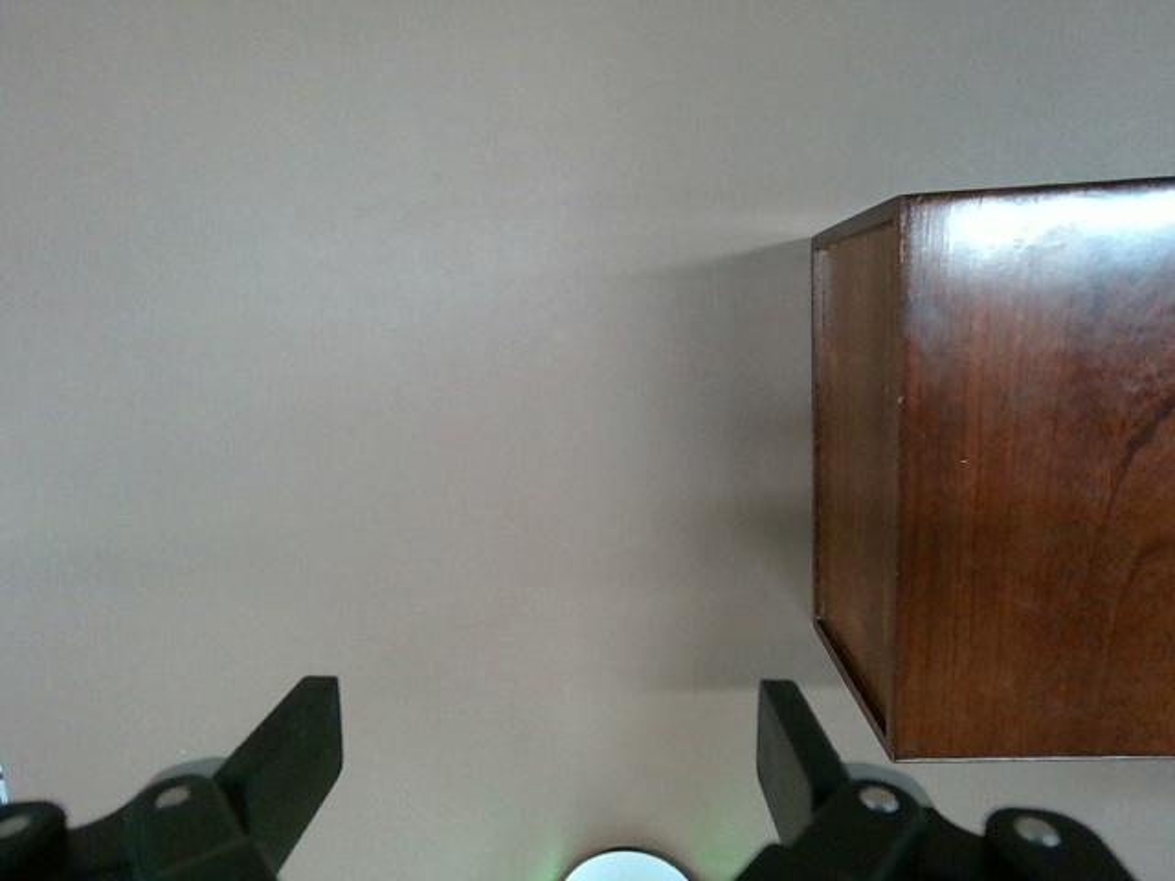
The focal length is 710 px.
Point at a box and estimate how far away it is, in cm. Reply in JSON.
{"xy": [1001, 470], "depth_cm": 41.0}
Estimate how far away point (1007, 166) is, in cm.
57.5
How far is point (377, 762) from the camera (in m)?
0.71
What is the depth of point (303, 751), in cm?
13.2
